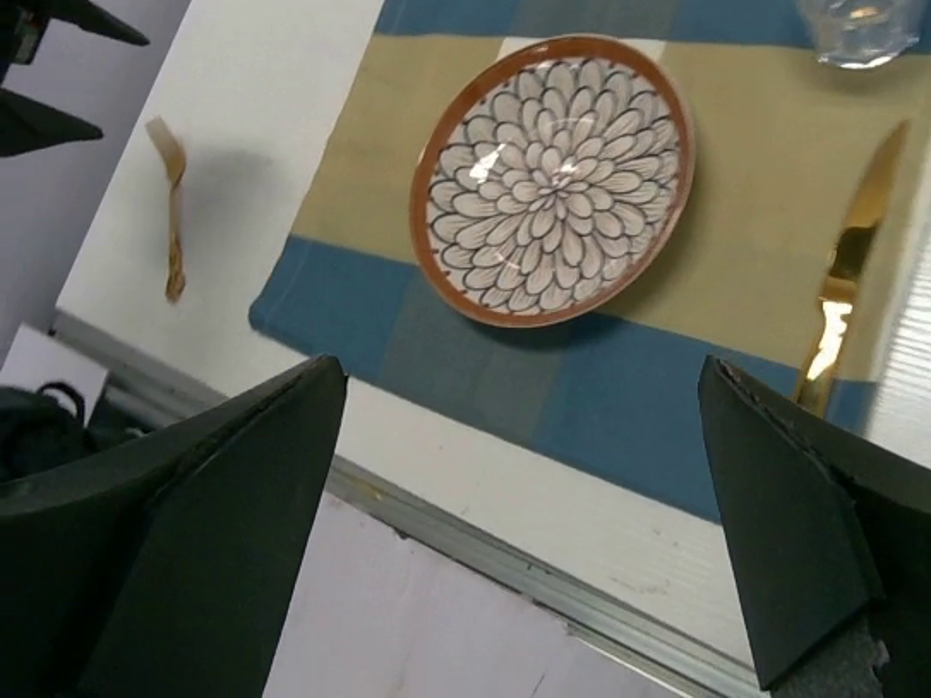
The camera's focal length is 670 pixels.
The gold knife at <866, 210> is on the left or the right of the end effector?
Right

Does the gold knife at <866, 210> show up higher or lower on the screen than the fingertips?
Higher

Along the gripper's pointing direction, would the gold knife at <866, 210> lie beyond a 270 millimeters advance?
No

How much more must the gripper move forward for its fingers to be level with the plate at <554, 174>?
279 millimeters

